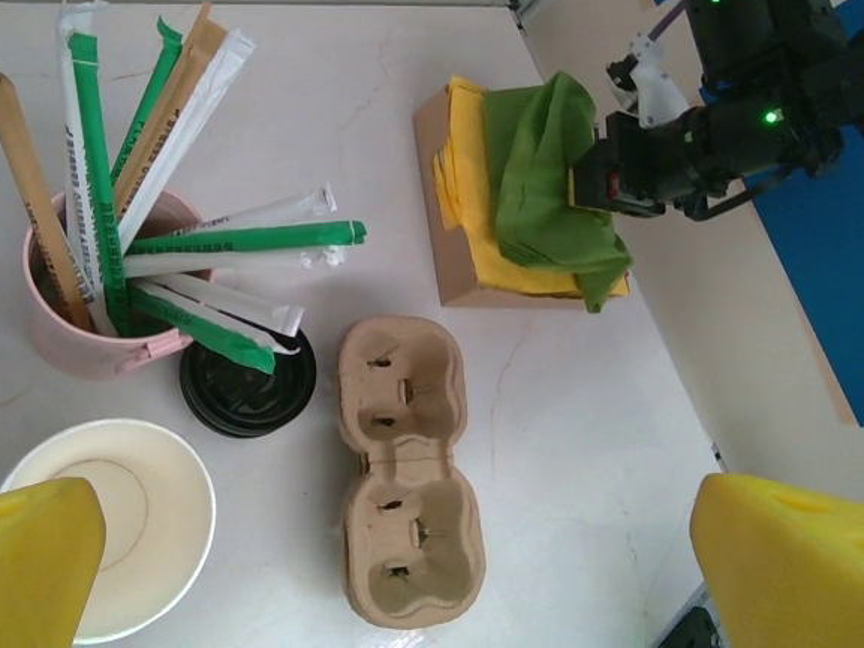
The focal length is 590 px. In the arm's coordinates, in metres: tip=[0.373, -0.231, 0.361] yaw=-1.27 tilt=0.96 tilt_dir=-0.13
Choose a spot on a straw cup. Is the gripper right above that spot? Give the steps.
Straw cup: at (90, 338)
Where the gripper would land: (123, 525)
Error right in the image ≈ -0.038 m
Error up in the image ≈ 0.085 m
Image right, in the arm's axes = (cos(yaw), sin(yaw)) = (cos(-1.27), sin(-1.27)) = (0.296, -0.955)
Image up, in the arm's axes = (-sin(yaw), cos(yaw)) = (0.955, 0.296)
Move = error right * image right + error up * image up = -0.038 * (0.296, -0.955) + 0.085 * (0.955, 0.296) = (0.070, 0.061) m
Goal = tip + move = (0.373, -0.231) + (0.070, 0.061) = (0.443, -0.170) m
Distance to move = sqrt(0.070^2 + 0.061^2) = 0.093 m
Lined up (within 0.02 m)? 0.093 >= 0.02, so no
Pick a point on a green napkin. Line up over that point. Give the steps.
Green napkin: at (542, 207)
Where the gripper would land: (123, 525)
Error right in the image ≈ 0.284 m
Error up in the image ≈ 0.252 m
Image right, in the arm's axes = (cos(yaw), sin(yaw)) = (cos(-1.27), sin(-1.27)) = (0.296, -0.955)
Image up, in the arm's axes = (-sin(yaw), cos(yaw)) = (0.955, 0.296)
Move = error right * image right + error up * image up = 0.284 * (0.296, -0.955) + 0.252 * (0.955, 0.296) = (0.325, -0.197) m
Goal = tip + move = (0.373, -0.231) + (0.325, -0.197) = (0.698, -0.428) m
Distance to move = sqrt(0.325^2 + (-0.197)^2) = 0.380 m
Lined up before the move (within 0.02 m)? 0.380 >= 0.02, so no
